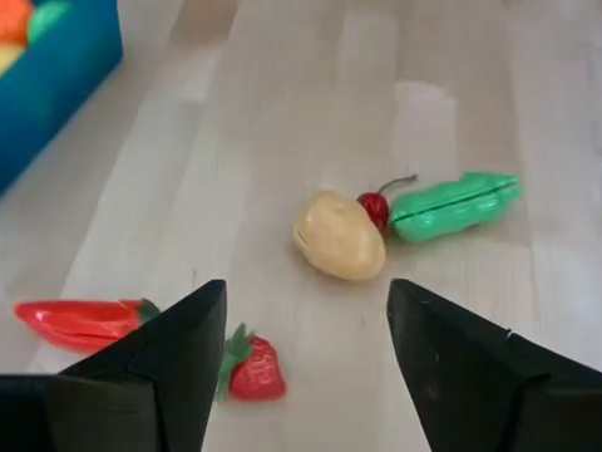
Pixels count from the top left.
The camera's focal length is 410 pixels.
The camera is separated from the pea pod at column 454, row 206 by 24 centimeters.
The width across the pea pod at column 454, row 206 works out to 3 centimeters.
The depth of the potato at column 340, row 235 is 22 centimeters.
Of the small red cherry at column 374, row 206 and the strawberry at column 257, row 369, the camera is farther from the small red cherry.
